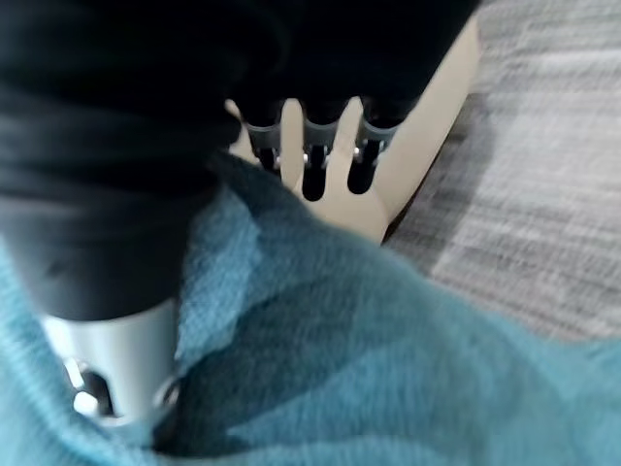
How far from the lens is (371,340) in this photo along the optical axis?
0.091 m

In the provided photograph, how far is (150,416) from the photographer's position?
6.9 centimetres

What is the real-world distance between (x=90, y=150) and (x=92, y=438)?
0.225 ft

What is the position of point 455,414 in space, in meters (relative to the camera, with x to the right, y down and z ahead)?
(0.045, 0.047, 0.087)

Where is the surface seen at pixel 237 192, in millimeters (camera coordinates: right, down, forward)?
(-20, -19, 105)

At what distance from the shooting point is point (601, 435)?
13.0cm

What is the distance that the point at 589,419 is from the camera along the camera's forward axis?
13.4 cm

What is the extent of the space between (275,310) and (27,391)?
0.068 m

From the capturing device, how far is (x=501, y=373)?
0.104 meters

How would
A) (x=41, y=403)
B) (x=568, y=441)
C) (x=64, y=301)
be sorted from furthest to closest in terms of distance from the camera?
(x=568, y=441) → (x=41, y=403) → (x=64, y=301)

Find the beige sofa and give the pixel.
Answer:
[426, 125]

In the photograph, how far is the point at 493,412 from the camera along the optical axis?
0.313 feet

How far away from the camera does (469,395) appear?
92mm

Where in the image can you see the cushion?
(388,359)

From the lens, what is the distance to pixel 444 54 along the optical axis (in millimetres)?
77

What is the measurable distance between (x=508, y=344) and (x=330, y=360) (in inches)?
3.05

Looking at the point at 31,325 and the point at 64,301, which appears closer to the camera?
the point at 64,301

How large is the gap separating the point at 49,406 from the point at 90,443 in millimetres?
15

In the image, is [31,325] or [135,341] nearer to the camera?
[135,341]
